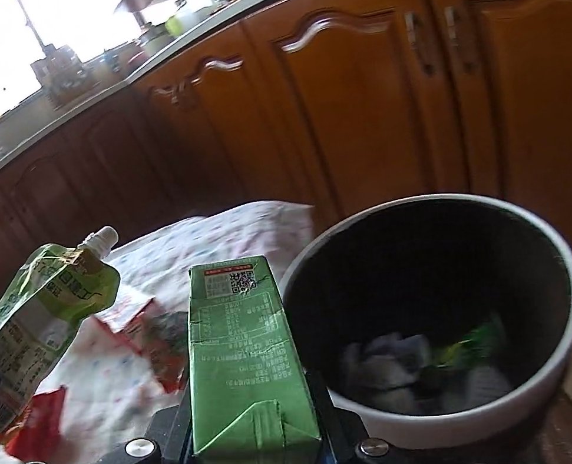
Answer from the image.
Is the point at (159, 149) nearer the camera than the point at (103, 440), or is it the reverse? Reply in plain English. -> It's the point at (103, 440).
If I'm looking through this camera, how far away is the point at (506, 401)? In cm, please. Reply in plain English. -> Its depth is about 12.4 centimeters.
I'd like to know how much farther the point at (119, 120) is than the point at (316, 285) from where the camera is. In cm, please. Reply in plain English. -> Roughly 116.3 centimeters.
